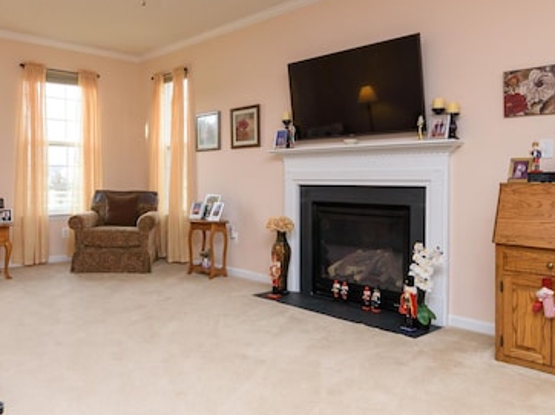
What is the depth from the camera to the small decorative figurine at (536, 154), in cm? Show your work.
Edges: (536, 141), (535, 171)
Actual size across the view ~ 18.8 cm
Apparent size = sqrt((536 - 535)**2 + (171 - 141)**2) = 30 px
Focal length ~ 490 px
Distance from the camera = focal length * actual size / apparent size = 490 * 18.8 / 30 = 307.1 cm
